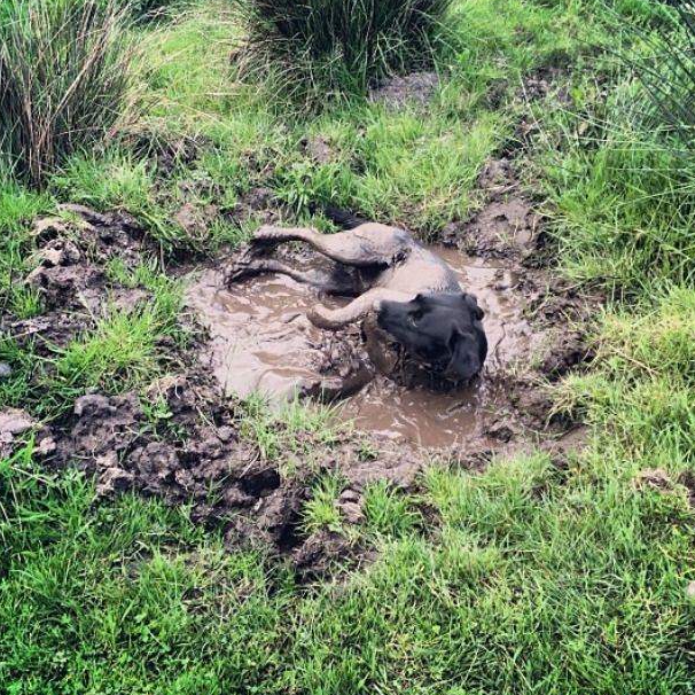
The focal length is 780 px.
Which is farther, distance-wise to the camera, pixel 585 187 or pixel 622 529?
pixel 585 187

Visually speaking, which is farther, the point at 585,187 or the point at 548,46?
the point at 548,46

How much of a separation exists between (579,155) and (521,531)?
2622mm

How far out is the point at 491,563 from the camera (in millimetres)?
3064

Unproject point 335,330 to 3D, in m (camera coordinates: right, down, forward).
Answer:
(-0.07, -0.09, 4.33)

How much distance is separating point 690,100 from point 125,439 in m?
3.38

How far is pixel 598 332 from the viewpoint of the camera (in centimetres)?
408

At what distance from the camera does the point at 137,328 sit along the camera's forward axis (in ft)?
12.6

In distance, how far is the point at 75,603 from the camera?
2828 mm

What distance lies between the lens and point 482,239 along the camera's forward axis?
4936mm

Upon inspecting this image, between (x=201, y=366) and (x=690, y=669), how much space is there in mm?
2504

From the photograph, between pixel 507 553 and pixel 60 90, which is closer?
pixel 507 553

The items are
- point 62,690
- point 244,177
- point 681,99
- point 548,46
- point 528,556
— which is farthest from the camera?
point 548,46

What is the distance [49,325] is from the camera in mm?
3731

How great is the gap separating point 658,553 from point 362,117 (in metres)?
3.63

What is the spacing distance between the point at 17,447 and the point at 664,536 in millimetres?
2616

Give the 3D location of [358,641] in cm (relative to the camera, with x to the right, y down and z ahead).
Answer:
(4, 108, 290)

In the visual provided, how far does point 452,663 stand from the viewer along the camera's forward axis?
281 cm

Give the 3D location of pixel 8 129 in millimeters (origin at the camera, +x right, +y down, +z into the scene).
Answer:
(-1963, -1266, 4517)

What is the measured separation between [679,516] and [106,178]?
3.66 m

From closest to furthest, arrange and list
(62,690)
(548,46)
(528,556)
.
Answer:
(62,690) < (528,556) < (548,46)

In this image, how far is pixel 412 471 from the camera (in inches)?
139

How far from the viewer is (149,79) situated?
5.52 metres
